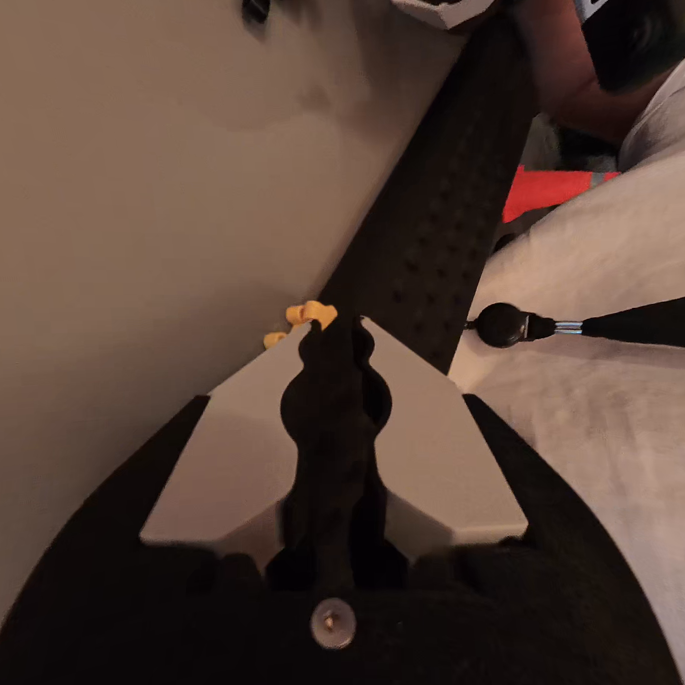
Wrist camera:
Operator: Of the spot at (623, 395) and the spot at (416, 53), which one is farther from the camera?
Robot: Checking the spot at (416, 53) against the spot at (623, 395), the farther from the camera turns out to be the spot at (416, 53).
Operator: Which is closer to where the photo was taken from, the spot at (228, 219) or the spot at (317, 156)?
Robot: When the spot at (228, 219) and the spot at (317, 156) are compared by distance to the camera, the closer is the spot at (228, 219).
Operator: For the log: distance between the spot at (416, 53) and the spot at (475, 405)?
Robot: The direct distance between the spot at (416, 53) and the spot at (475, 405) works out to 10.4 inches.
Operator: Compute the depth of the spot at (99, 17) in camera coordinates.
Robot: The depth of the spot at (99, 17) is 4.7 inches.
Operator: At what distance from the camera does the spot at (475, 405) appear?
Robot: From the viewpoint of this photo, the spot at (475, 405) is 3.6 inches away.
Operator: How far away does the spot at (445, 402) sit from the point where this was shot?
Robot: In this image, the depth of the spot at (445, 402) is roughly 3.7 inches.
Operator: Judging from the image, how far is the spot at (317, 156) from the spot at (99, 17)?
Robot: The spot at (99, 17) lies at a distance from the spot at (317, 156) of about 3.6 inches.
